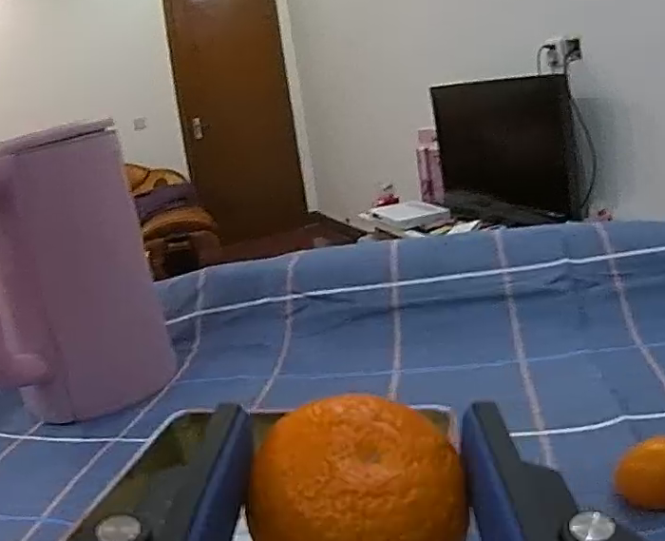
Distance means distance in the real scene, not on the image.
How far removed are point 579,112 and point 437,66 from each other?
919mm

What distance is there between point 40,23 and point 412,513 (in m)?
4.63

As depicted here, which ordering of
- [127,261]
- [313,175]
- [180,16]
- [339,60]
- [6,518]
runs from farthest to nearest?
1. [313,175]
2. [180,16]
3. [339,60]
4. [127,261]
5. [6,518]

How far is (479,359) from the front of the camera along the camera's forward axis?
0.40 metres

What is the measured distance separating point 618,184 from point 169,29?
3.62 meters

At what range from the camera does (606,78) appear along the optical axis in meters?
1.51

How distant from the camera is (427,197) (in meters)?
2.56

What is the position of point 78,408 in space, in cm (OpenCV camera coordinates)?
(-19.0, 10.2, 39.7)

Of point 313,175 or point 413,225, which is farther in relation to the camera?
point 313,175

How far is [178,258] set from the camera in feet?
10.85

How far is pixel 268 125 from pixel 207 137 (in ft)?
1.63

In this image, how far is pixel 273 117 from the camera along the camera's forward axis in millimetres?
4485

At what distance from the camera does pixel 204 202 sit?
4416mm

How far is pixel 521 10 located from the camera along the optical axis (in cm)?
179.3

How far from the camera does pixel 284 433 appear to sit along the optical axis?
112mm

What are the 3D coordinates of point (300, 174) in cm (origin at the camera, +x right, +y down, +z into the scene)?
(-25.9, -77.3, 465.0)

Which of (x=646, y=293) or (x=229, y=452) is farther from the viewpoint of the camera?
(x=646, y=293)
